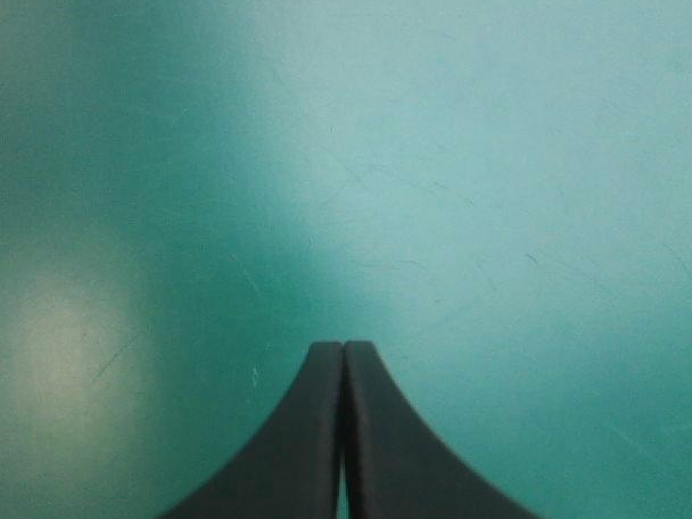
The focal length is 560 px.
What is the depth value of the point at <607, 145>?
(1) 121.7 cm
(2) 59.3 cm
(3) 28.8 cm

(3)

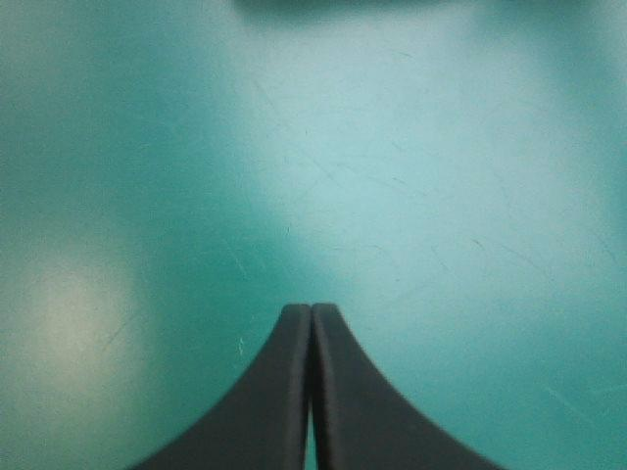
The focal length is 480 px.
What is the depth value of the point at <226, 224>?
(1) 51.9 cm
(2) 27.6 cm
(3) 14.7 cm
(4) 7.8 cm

(2)

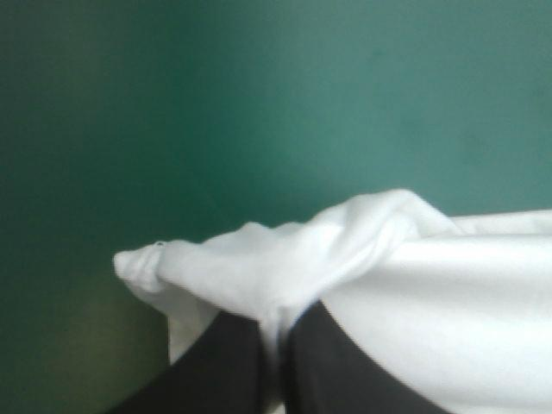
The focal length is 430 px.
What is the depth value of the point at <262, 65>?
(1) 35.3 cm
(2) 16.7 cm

(2)

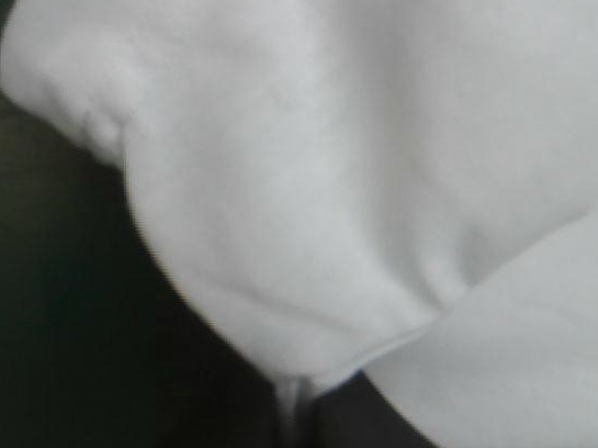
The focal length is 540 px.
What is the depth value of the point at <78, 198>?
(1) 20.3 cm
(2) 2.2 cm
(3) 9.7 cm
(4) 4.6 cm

(3)

